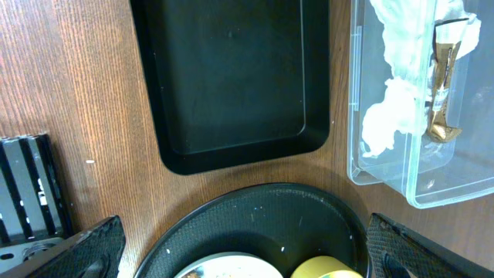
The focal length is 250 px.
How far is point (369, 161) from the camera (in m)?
0.358
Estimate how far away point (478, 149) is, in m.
0.350
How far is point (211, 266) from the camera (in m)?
0.333
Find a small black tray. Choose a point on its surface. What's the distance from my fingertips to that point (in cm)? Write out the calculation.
Where the fingertips would meet: at (245, 228), depth ≈ 9.5 cm
Small black tray: at (235, 53), depth ≈ 28.0 cm
Forward = object depth - fingertip depth = 28.0 - 9.5 = 18.5 cm
Right of the fingertips ≈ -1.3 cm
Down from the fingertips ≈ -13.0 cm
Total distance = √(forward² + right² + down²) = √(18.5² + (-1.3)² + (-13.0)²) = 22.6 cm
